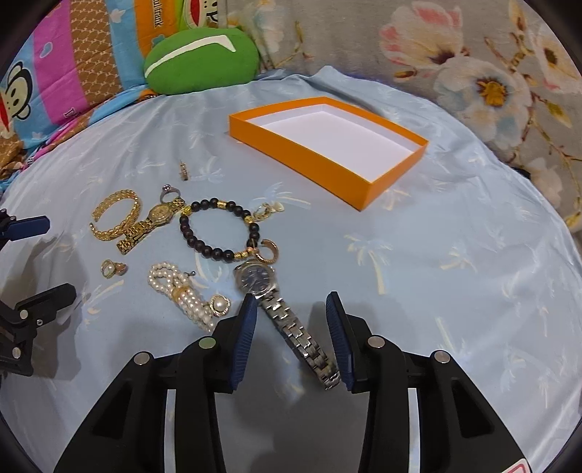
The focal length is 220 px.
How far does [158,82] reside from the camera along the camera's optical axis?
0.422m

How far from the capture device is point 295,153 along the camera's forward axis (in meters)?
0.206

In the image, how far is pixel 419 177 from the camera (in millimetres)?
246

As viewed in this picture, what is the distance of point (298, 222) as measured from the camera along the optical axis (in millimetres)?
177

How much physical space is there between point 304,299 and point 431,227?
0.487 ft

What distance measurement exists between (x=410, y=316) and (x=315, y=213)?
110mm

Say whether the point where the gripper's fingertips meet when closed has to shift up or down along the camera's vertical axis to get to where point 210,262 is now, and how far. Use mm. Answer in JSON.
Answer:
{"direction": "up", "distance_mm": 24}

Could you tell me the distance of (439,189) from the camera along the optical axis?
23.2 centimetres

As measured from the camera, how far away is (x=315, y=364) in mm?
106

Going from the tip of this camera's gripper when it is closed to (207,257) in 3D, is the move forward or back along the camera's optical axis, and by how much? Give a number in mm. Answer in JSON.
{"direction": "forward", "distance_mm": 19}

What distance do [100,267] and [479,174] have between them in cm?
48.1

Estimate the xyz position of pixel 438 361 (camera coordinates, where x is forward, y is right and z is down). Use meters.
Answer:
(0.061, 0.052, 0.042)

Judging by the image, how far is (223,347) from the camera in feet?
0.248

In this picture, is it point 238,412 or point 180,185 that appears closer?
point 238,412

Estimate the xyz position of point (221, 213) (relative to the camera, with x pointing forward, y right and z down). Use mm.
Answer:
(177, -58, -26)

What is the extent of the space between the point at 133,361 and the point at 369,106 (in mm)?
468

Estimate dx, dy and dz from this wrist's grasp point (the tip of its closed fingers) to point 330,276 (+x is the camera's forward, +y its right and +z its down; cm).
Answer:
(1.9, 2.4, -1.5)

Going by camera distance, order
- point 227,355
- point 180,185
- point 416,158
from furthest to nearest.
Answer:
point 416,158, point 180,185, point 227,355

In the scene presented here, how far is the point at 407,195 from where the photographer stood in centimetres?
21.7

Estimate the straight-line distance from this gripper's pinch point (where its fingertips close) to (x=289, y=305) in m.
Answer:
0.004

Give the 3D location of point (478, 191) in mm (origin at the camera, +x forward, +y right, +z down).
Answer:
(234, 266, -77)

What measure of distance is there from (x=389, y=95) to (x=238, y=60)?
419 millimetres

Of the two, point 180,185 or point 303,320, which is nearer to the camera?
point 303,320

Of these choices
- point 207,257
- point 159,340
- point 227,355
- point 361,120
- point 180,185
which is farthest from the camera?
point 361,120

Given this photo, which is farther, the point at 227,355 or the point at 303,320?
the point at 303,320

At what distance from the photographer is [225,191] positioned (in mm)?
195

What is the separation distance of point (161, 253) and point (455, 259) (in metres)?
0.245
